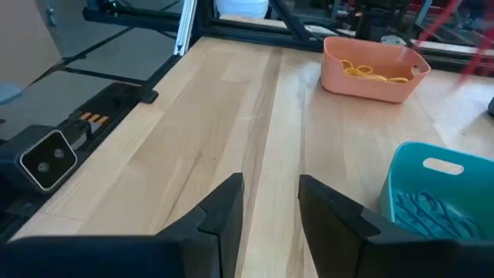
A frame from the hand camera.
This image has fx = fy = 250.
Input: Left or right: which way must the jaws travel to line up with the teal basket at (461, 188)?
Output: right
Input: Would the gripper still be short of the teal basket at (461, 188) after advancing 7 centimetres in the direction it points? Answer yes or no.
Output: yes
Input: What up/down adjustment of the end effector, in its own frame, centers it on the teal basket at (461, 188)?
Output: 6.6 centimetres down
